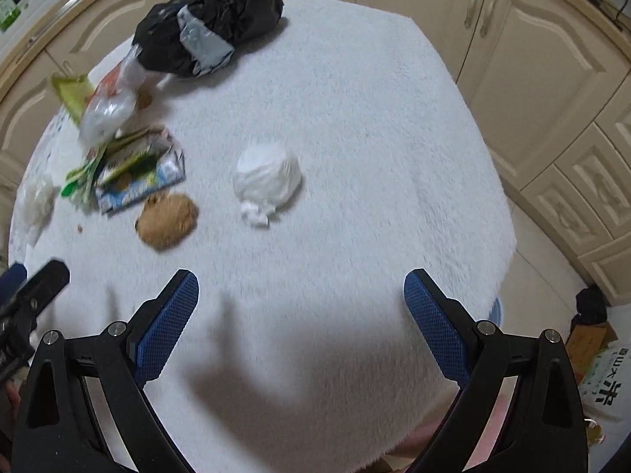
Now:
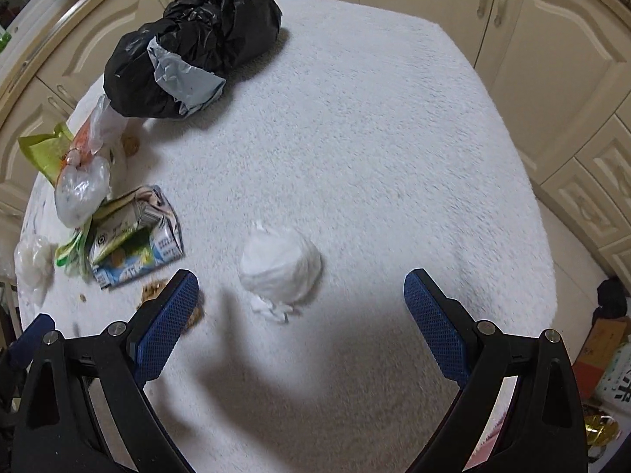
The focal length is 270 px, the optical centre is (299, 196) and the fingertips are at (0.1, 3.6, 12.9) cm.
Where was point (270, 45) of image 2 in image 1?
[272, 28]
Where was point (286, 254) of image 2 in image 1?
[274, 156]
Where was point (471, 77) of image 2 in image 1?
[433, 56]
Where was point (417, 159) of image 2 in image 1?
[383, 110]
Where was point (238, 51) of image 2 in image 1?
[247, 28]
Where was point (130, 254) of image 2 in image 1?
[137, 178]
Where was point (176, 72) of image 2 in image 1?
[198, 34]
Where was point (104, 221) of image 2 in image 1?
[115, 152]
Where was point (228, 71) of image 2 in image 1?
[236, 44]
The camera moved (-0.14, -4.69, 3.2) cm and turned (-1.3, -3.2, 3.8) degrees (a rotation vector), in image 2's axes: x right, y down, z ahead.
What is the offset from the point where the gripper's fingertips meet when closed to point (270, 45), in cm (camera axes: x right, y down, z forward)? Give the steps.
Same point in image 1: (272, 28)
Lens distortion: too large to triangulate
Estimated depth ≈ 18.7 cm
Right of the camera ≈ -2.2 cm
Down from the camera ≈ -11.8 cm
From the fingertips = (right, down, depth) - fingertips = (-2.2, -11.8, 18.7) - (0.1, 3.6, 12.9) = (-2.3, -15.4, 5.8) cm
Between the fingers? no
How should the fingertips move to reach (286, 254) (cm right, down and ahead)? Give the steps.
Same point in image 1: (274, 156)
Lens distortion: small
With the camera's turn undone = (274, 156) rotated by (1.3, 3.2, -3.8) degrees = (286, 151)
Shift in y = 151 - 254 = -103 px
Pixels from centre = 151 - 196 = -45 px
Depth = (focal length × move down - pixels from centre × move ahead) / shift = (270 × (-4.69) - (-45) × 3.2) / (-103) = (-1266.3 - (-144)) / (-103) = -1122.3 / (-103) = 10.9 cm
Right of the camera = (x - centre x) × depth / focal length = (286 - 299) × 10.9 / 270 = -0.5 cm
Down from the camera = (y - centre y) × depth / focal length = (254 - 196) × 10.9 / 270 = 2.3 cm
From the fingertips = (right, down, depth) - fingertips = (-0.5, 2.3, 10.9) - (0.1, 3.6, 12.9) = (-0.6, -1.3, -2.0) cm
Between the fingers? maybe
